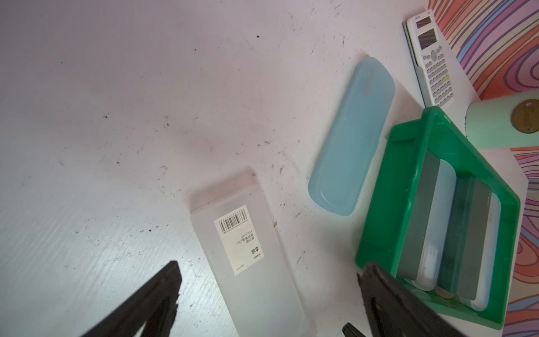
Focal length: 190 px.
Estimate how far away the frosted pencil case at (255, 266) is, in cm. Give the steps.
Physical size ~ 8.0 cm
Edges: (217, 282), (284, 256)
Apparent size = sqrt((284 - 217)**2 + (282 - 256)**2) = 72 px
Distance from the camera = focal length * physical size / apparent size = 190 * 8.0 / 72 = 21.1 cm
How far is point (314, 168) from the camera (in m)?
0.25
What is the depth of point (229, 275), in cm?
20.2
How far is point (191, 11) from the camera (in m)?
0.19
